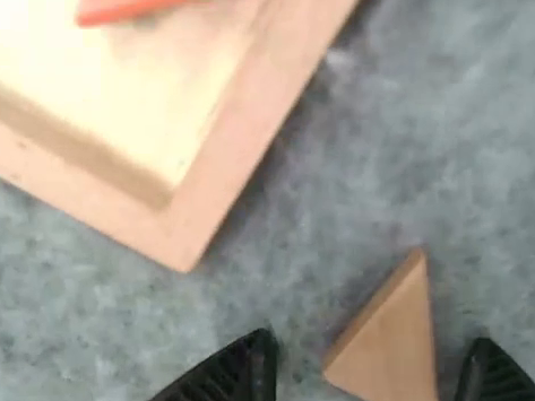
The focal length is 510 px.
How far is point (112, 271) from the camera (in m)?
0.118
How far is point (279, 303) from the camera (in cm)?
12.2
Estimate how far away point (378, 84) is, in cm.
9.9
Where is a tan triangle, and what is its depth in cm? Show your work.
Location: (381, 360)
Opposite edges: (329, 352), (432, 341)
Apparent size = √((432 - 329)² + (352 - 341)²) = 104 px
Physical size ≈ 2.4 cm
Depth = focal length · physical size / apparent size = 510 · 2.4 / 104 = 11.8 cm
